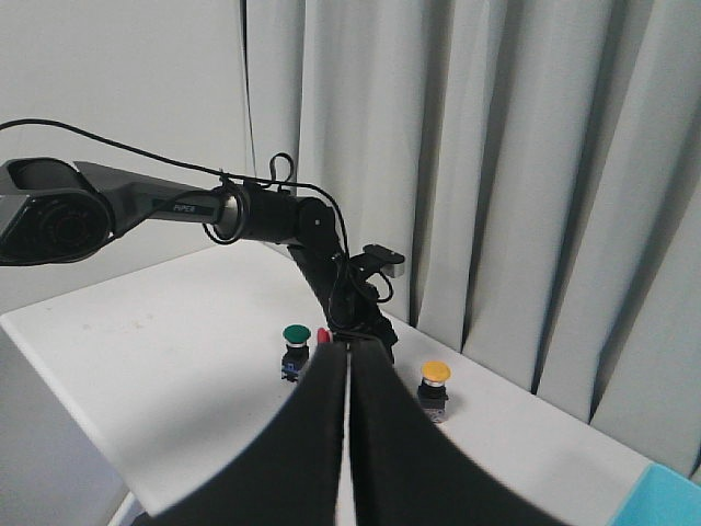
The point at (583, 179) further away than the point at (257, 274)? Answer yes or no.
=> no
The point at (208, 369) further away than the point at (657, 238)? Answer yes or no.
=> yes
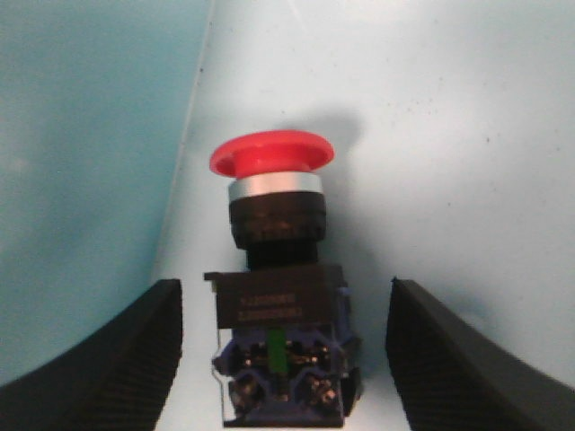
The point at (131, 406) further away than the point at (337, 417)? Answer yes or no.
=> no
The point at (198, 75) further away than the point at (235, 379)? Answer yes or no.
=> yes
